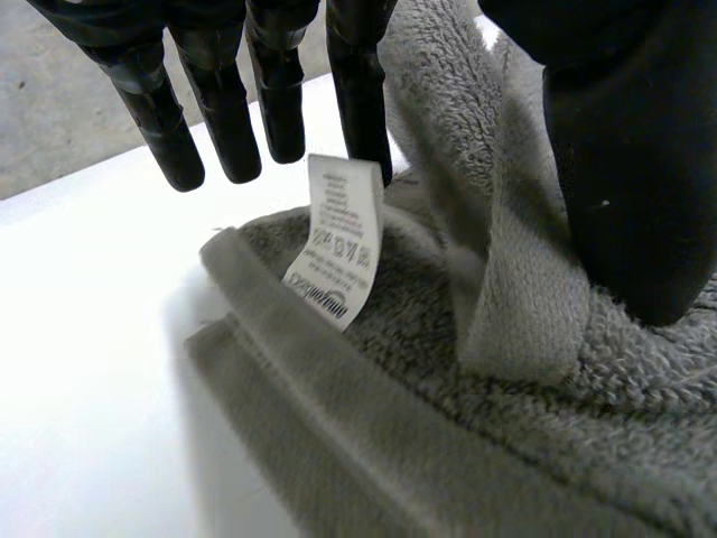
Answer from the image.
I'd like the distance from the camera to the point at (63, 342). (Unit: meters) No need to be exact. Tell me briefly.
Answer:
Looks like 0.19 m.
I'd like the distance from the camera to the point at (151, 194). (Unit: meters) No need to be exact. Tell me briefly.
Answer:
Looks like 0.34 m.
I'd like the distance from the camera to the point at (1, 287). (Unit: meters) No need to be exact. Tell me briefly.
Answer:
Looks like 0.26 m.
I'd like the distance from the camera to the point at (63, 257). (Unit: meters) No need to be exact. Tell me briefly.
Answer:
Looks like 0.27 m.
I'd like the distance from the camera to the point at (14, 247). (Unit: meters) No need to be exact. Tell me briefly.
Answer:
Looks like 0.32 m.
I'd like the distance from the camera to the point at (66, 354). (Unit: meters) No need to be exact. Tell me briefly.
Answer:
Looks like 0.18 m.
